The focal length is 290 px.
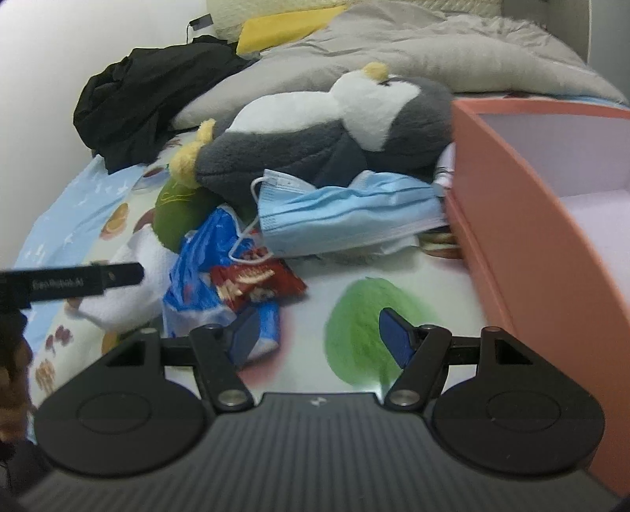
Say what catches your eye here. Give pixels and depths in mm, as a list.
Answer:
- blue face mask [346, 213]: 230 mm
- red snack bag [252, 280]: 221 mm
- orange box [527, 221]: 128 mm
- blue plastic pack [197, 268]: 217 mm

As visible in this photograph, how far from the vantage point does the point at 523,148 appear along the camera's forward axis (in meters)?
0.214

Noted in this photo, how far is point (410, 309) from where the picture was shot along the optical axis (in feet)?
0.706

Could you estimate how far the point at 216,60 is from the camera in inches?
25.34

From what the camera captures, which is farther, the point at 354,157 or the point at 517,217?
the point at 354,157

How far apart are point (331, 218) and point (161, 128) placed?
54.1 centimetres

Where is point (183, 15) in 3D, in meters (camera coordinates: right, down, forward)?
(-0.949, -1.577, 1.402)

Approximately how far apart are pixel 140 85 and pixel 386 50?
54.7cm

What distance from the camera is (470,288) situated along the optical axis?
0.706ft

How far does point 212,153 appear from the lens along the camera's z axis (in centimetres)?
26.3

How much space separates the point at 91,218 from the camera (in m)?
0.433

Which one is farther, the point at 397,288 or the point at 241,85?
the point at 241,85

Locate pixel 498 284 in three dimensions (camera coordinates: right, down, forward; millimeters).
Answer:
(122, 29, 172)

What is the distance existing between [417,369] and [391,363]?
134 millimetres

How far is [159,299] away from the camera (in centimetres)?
23.1

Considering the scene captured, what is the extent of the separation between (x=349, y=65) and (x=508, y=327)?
0.494 metres

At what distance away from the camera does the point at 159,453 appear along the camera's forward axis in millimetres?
36

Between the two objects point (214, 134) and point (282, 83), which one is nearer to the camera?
point (214, 134)
